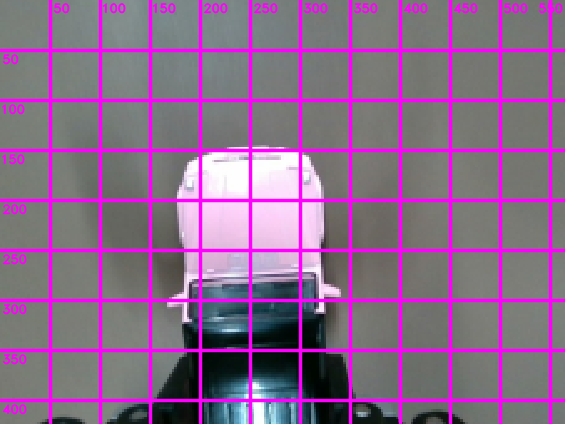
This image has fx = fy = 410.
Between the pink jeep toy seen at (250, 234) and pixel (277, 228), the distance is 0.9 centimeters.
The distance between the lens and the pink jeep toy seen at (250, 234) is 13.0 centimeters.
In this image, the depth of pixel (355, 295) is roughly 17.1 centimeters.
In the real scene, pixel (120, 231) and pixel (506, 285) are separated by 16.6 centimeters, point to point.
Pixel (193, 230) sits 13.1 centimeters from the camera.
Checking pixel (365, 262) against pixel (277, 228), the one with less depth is pixel (277, 228).
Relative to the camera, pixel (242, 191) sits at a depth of 13.2 centimeters.
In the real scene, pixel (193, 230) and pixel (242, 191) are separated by 2.0 centimeters, point to point.
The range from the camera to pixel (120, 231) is 15.9 centimeters.
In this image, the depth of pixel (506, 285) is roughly 17.6 centimeters.
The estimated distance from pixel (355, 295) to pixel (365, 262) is 1.5 centimeters.
